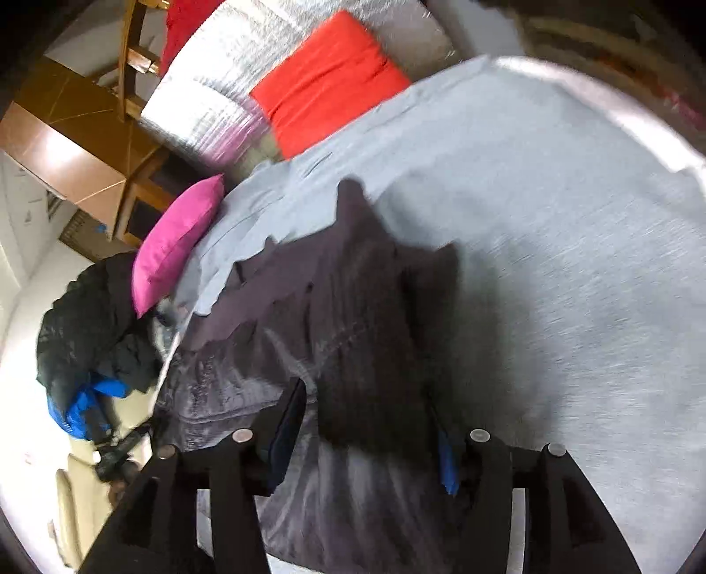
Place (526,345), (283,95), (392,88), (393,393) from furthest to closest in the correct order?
(283,95) > (392,88) > (526,345) > (393,393)

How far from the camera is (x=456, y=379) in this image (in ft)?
0.503

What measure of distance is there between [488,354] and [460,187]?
0.149 m

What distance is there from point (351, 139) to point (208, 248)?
16.15 inches

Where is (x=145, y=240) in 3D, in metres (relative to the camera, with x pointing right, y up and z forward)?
(-0.552, 0.174, 0.529)

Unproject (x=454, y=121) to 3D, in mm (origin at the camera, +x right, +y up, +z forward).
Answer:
(118, 233, 269)

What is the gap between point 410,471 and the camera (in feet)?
0.284

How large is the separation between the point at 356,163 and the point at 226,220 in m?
0.359

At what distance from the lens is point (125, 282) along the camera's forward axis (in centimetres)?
60.8

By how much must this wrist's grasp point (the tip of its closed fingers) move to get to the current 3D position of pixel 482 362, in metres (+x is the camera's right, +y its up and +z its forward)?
(0.071, 0.005, 0.018)

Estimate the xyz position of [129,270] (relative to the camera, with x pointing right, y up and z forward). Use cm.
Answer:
(-74.2, 12.4, 64.1)

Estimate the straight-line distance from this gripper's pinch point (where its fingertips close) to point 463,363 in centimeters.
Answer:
6.7

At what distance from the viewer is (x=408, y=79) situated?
1.498 ft

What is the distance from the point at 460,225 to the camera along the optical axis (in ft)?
0.647

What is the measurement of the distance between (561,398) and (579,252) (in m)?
0.093

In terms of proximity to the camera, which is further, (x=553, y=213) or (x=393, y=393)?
(x=553, y=213)

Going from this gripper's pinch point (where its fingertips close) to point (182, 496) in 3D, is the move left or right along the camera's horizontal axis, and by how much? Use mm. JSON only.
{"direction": "left", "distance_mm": 52}

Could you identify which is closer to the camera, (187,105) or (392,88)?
(392,88)

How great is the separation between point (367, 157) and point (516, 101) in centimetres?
22.2

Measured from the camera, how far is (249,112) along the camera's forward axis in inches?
25.92

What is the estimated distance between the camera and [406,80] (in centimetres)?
45.0

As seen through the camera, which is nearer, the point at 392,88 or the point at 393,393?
the point at 393,393

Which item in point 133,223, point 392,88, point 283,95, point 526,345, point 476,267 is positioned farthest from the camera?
point 133,223

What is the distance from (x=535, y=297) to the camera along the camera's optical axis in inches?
5.60

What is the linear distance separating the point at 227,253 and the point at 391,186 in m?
0.415

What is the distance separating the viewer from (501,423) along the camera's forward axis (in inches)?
4.92

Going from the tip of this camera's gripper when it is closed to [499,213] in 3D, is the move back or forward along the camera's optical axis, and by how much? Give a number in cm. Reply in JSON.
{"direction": "forward", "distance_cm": 5.1}
